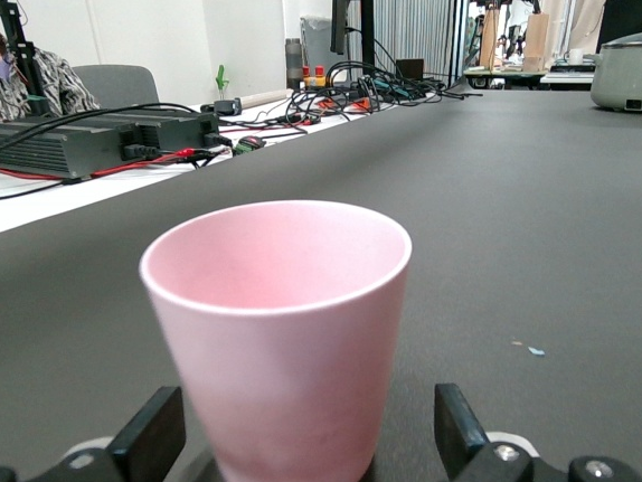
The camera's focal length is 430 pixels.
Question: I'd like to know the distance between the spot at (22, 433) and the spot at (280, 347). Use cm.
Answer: 14.1 cm

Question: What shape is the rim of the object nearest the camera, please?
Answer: Round

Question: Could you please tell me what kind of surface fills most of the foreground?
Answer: A dark grey tabletop

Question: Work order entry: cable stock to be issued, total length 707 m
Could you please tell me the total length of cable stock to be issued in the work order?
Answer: The total length of cable stock to be issued is 707 m.

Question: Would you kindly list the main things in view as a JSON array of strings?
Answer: ["pink cup", "black gripper fingers", "tangled cables", "dark electronic boxes", "grey chair", "grey table"]

